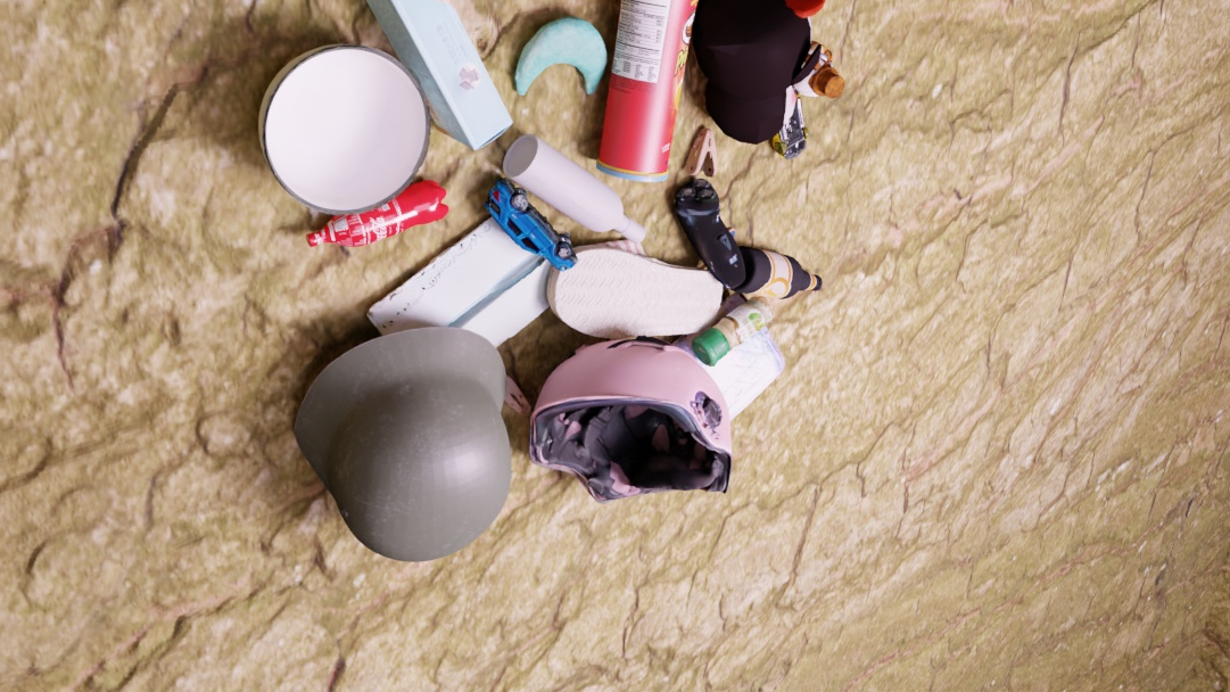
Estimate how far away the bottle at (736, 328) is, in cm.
130.4
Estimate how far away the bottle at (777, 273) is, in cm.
136.8
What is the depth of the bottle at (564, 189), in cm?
114.6
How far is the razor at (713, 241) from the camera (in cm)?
126.0
